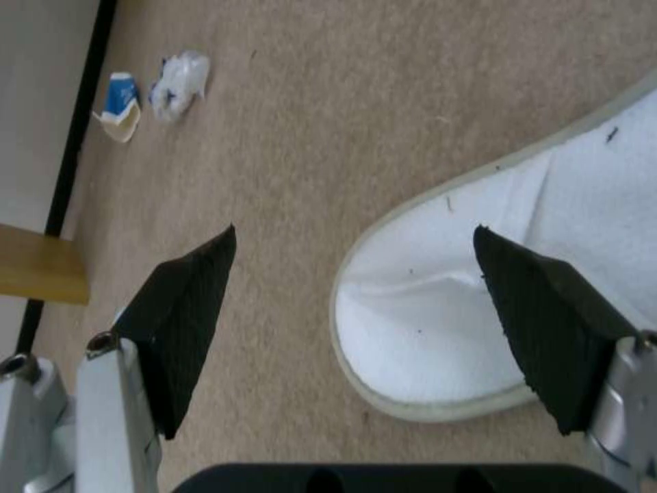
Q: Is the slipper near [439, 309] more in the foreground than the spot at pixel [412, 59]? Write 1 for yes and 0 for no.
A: 1
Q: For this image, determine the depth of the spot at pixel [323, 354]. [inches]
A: I'd estimate 10.7 in.
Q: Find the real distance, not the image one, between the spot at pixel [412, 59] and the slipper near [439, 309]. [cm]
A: Estimated: 15.5 cm.
